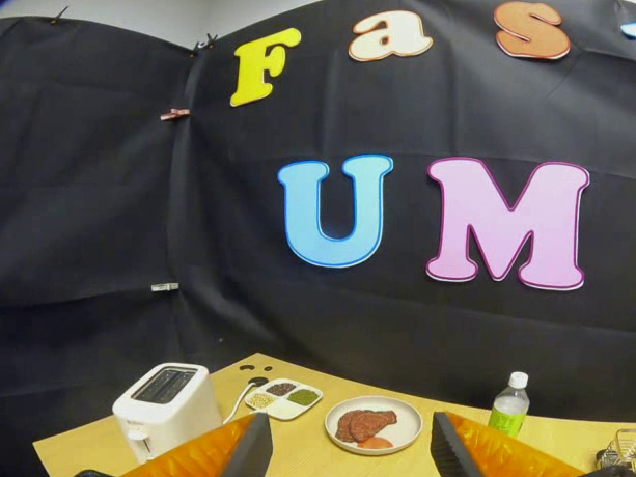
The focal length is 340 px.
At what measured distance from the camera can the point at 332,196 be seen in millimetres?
862

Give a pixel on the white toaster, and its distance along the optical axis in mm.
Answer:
[164,409], 434 mm

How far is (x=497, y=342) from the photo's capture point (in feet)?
2.090

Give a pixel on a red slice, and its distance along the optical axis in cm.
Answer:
[376,444], 51.7 cm

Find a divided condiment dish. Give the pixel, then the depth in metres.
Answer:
(283, 398), 0.708 metres

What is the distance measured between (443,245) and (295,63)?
2.501ft

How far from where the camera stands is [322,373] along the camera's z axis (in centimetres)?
87.0

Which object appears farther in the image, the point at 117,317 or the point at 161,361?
the point at 161,361

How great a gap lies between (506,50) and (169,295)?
4.486 ft

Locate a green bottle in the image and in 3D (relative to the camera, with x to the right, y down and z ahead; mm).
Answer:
(509, 405), at (297, 292, 405)

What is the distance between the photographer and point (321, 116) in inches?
34.45

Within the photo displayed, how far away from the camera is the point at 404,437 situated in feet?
1.753

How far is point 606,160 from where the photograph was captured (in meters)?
0.493

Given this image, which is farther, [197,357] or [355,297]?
[197,357]

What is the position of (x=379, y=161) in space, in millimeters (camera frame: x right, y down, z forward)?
(139, -213, 781)

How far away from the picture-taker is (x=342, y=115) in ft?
2.739

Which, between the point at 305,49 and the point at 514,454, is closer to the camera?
the point at 514,454

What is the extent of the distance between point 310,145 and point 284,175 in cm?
12.4

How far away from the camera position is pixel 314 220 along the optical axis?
89.5 centimetres

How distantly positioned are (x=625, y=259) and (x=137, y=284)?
1.391 meters

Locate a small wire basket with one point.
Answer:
(626, 447)

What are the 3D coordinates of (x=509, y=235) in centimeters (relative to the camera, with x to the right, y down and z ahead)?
(39.1, -1.8, 62.2)
